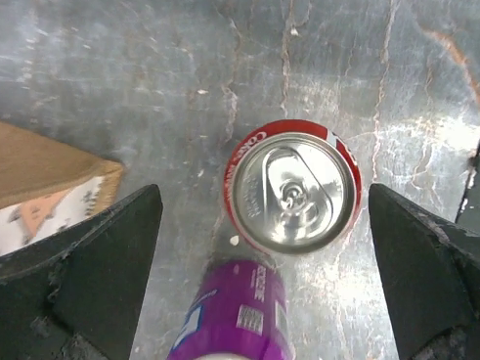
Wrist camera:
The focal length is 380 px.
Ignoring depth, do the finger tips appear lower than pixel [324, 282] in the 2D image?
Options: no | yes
no

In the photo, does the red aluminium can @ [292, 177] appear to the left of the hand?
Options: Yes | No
No

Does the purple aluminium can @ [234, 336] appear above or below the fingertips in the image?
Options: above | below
below

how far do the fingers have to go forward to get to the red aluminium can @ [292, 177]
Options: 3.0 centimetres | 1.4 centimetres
1.4 centimetres

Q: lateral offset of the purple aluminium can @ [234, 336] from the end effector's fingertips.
left: 1.4 centimetres

